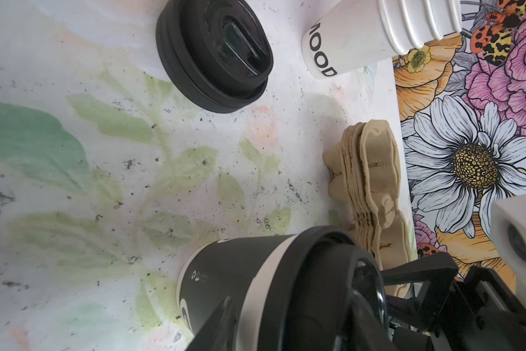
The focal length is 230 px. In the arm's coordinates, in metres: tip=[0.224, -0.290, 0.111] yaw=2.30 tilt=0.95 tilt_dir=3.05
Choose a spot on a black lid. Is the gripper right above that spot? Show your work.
Black lid: at (212, 44)
Going straight down, the gripper lands at: (291, 311)
Offset right in the image ≈ -0.004 m
Offset up in the image ≈ 0.146 m
Image right, in the arm's axes = (cos(yaw), sin(yaw)) = (cos(2.30), sin(2.30)) = (-0.666, 0.746)
Image up, in the arm's axes = (-sin(yaw), cos(yaw)) = (-0.746, -0.666)
Move = offset right × image right + offset up × image up = -0.004 × (-0.666, 0.746) + 0.146 × (-0.746, -0.666) = (-0.106, -0.100) m
New position = tip + move = (0.224, -0.290) + (-0.106, -0.100) = (0.118, -0.390) m
Length of the move = √((-0.106)² + (-0.100)²) = 0.146 m
Lined up (within 0.02 m)? 0.146 ≥ 0.02, so no
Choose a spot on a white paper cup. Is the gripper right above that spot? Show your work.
White paper cup: at (385, 19)
Going straight down, the gripper lands at: (291, 311)
Offset right in the image ≈ 0.139 m
Offset up in the image ≈ 0.210 m
Image right, in the arm's axes = (cos(yaw), sin(yaw)) = (cos(2.30), sin(2.30)) = (-0.666, 0.746)
Image up, in the arm's axes = (-sin(yaw), cos(yaw)) = (-0.746, -0.666)
Move = offset right × image right + offset up × image up = 0.139 × (-0.666, 0.746) + 0.210 × (-0.746, -0.666) = (-0.249, -0.036) m
New position = tip + move = (0.224, -0.290) + (-0.249, -0.036) = (-0.025, -0.326) m
Length of the move = √((-0.249)² + (-0.036)²) = 0.252 m
Lined up (within 0.02 m)? 0.252 ≥ 0.02, so no
